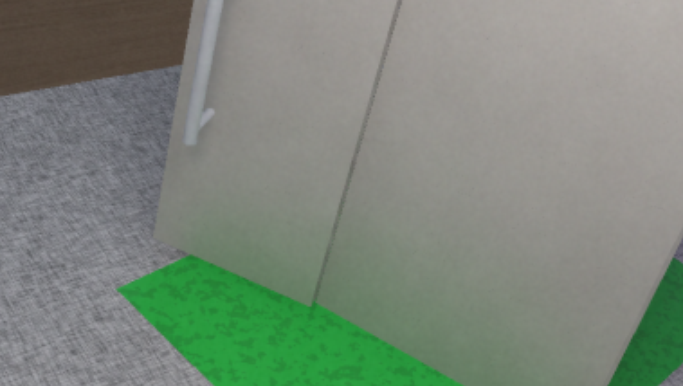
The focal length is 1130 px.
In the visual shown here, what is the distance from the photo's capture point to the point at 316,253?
93.1cm

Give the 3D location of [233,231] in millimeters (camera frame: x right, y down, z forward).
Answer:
(-88, 31, 952)

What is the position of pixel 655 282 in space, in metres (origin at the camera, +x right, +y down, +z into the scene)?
(0.224, 0.065, 0.800)

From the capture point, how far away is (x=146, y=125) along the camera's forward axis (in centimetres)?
111.2

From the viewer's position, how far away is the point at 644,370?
992mm

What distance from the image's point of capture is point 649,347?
1.017 m

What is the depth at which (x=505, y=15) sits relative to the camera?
29.71 inches

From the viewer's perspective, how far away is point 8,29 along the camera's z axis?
2597mm

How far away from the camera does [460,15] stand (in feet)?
2.533

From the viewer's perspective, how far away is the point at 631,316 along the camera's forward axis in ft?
2.690

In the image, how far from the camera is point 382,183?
0.876 meters

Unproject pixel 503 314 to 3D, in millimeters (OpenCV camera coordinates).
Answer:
(126, 94, 879)
